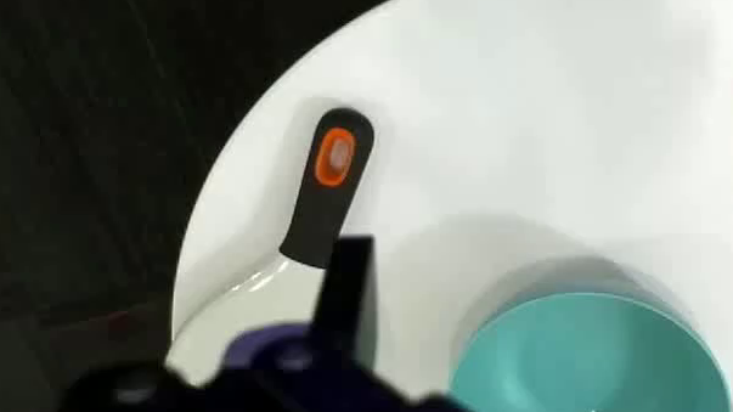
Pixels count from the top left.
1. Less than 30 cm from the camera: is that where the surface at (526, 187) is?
no
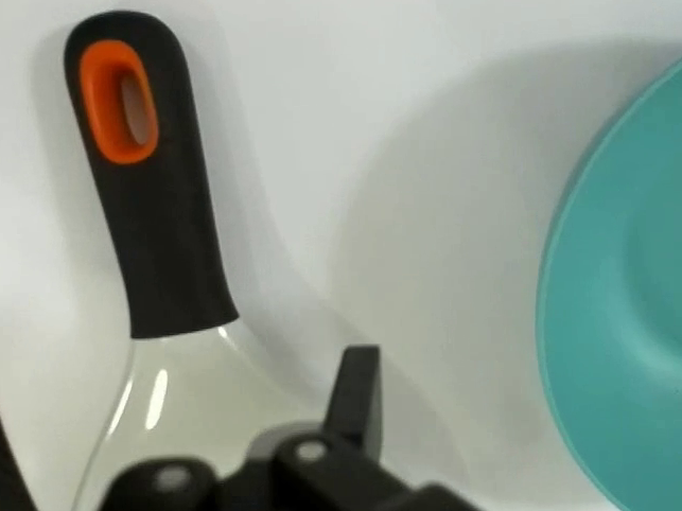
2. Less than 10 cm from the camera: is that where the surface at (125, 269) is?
no
